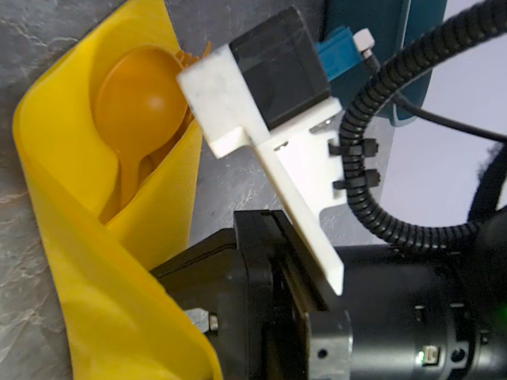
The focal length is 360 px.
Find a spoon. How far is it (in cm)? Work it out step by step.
Position in the image: (139, 108)
Edge pixels: (95, 97), (165, 143)
Size in pixels = √((165 - 95)² + (143 - 97)²) = 84 px
Real size ≈ 3.5 cm
Depth = focal length × real size / size in pixels = 360 × 3.5 / 84 = 15.0 cm
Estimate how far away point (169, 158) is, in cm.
17.2
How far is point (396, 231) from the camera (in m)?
0.144
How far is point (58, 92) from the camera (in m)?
0.131
